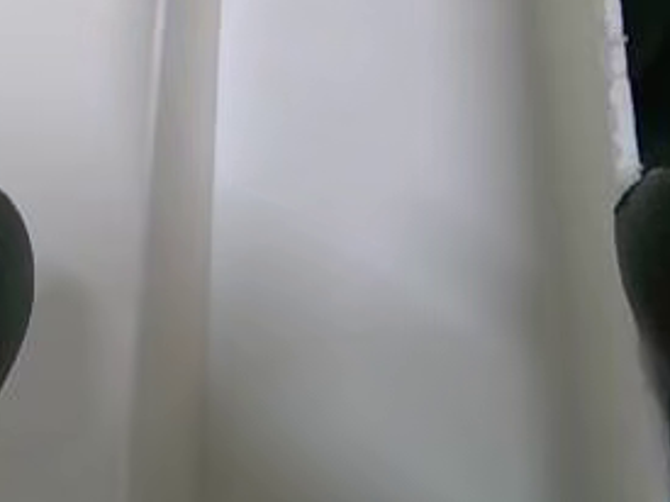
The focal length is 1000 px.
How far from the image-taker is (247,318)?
13.7 cm

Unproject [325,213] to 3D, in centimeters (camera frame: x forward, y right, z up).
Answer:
(14.1, -0.2, 0.6)

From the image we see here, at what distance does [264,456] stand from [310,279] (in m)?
0.024

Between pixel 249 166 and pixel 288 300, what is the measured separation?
21 millimetres

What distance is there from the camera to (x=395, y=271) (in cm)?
13.6

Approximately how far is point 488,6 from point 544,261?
0.041 metres

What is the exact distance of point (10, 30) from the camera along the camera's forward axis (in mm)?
163

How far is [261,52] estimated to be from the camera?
0.153m

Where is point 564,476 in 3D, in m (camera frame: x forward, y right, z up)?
(0.124, 0.027, -0.026)

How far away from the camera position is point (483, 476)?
0.413ft

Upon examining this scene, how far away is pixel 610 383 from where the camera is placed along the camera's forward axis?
0.369ft

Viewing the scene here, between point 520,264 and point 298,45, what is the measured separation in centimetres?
4.9

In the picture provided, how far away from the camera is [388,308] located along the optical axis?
13.5cm

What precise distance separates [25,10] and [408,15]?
6.6 centimetres

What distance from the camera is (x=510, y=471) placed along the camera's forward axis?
0.412 feet

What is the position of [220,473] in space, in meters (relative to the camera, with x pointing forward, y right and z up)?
(0.130, -0.015, -0.028)

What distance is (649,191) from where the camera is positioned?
0.318 ft
